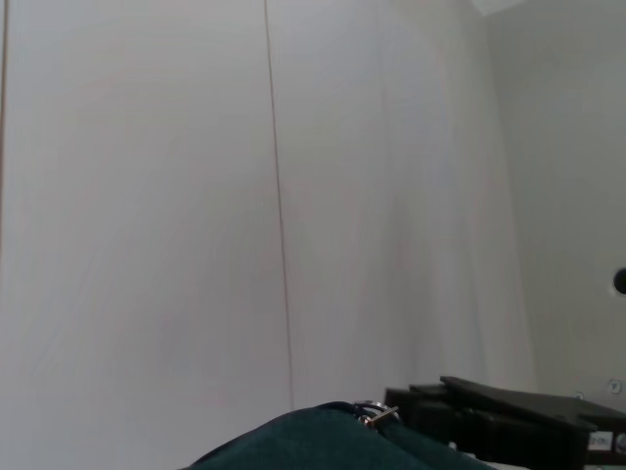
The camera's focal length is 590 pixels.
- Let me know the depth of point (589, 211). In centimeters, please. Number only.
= 163.0
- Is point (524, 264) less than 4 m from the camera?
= Yes
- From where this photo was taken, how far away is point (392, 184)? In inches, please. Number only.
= 43.5
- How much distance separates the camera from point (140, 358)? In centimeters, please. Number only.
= 57.3
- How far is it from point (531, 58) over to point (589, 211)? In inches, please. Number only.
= 19.6
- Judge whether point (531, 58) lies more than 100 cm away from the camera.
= Yes
